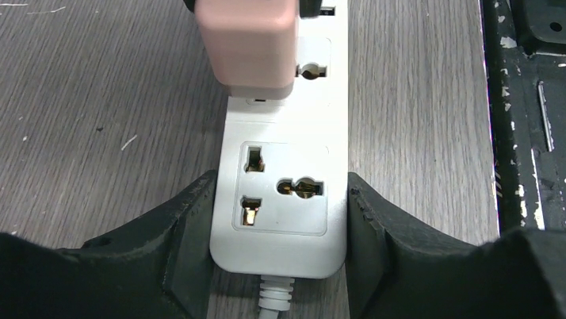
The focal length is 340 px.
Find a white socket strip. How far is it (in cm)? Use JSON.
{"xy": [282, 239], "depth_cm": 11.9}
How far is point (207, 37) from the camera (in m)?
0.09
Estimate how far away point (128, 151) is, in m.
0.16
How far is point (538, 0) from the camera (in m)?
0.19
